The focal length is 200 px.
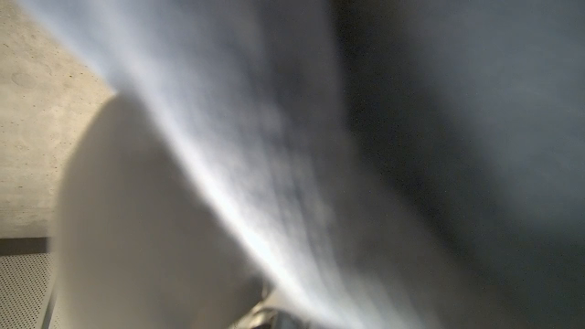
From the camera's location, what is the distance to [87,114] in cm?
76.8
